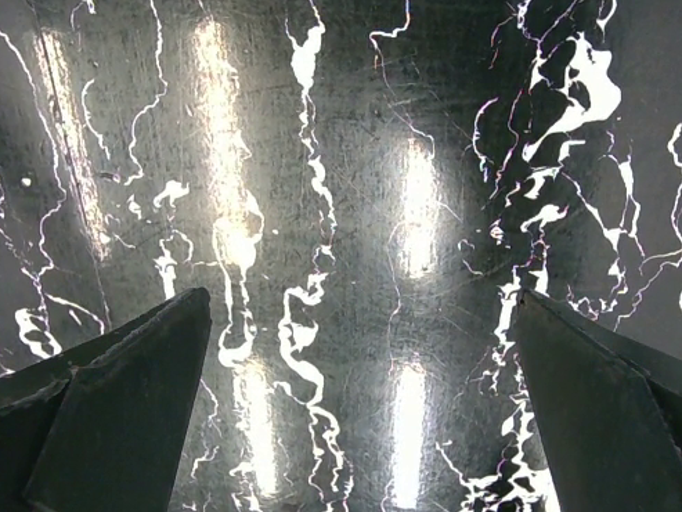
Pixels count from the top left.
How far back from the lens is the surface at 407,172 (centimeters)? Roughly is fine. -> Measured from the camera, the surface at 407,172 is 26 centimeters away.
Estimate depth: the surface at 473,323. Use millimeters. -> The estimated depth of the surface at 473,323 from the camera is 299 millimeters.
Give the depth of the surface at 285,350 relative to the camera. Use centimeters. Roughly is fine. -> The surface at 285,350 appears at a camera distance of 33 centimeters.
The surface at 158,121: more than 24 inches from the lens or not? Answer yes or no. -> no
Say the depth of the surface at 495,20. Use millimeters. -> The estimated depth of the surface at 495,20 from the camera is 221 millimeters.
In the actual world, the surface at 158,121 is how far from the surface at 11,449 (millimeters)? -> The surface at 158,121 and the surface at 11,449 sit about 221 millimeters from each other.
